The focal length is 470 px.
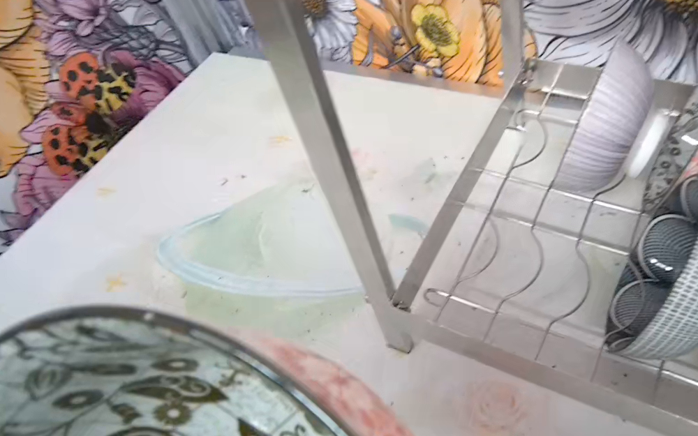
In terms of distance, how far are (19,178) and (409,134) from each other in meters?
0.44

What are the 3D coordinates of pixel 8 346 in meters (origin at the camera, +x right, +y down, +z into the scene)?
(-0.056, 0.022, 0.094)

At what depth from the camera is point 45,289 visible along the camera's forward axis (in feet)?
1.75

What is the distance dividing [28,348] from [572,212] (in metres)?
0.40

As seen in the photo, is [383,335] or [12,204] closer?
[383,335]

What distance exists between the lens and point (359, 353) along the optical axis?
37.7 cm

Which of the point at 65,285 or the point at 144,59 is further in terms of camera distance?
the point at 144,59

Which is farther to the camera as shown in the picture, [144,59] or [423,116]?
[144,59]

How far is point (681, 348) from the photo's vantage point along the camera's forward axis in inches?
8.65

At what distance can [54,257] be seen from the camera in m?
0.56

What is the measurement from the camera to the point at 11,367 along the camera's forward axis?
0.322 ft

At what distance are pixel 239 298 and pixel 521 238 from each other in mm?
260

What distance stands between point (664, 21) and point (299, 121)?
39.3 centimetres

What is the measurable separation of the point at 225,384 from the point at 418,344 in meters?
0.27

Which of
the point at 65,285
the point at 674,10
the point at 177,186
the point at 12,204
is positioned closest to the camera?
the point at 674,10

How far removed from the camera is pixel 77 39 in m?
0.67

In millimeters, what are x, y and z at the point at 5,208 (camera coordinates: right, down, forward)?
(-364, -1, 632)

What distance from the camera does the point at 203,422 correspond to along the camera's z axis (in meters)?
0.12

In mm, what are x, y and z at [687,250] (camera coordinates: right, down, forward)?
(232, 19, 279)

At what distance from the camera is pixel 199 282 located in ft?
1.58

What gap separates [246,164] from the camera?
1.893 feet

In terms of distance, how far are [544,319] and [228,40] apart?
0.63 metres

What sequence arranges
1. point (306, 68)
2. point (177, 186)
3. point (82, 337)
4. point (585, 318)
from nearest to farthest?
1. point (82, 337)
2. point (306, 68)
3. point (585, 318)
4. point (177, 186)
